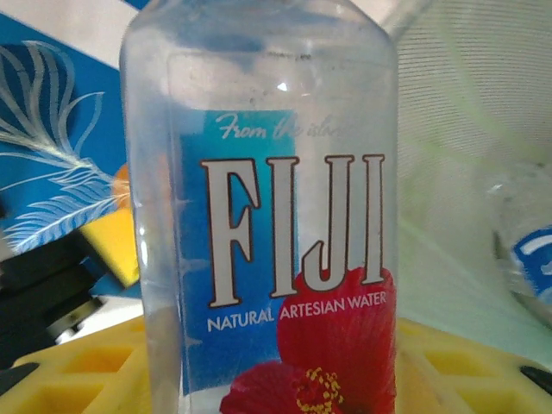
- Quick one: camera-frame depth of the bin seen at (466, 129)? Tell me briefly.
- Approximately 302 millimeters.
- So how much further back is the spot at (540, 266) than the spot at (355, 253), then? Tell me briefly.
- About 206 millimeters.
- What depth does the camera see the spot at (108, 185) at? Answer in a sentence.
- I'd say 620 millimeters.
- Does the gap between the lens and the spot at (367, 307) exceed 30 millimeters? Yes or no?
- yes
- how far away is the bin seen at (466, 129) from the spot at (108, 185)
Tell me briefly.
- Just about 574 millimeters.
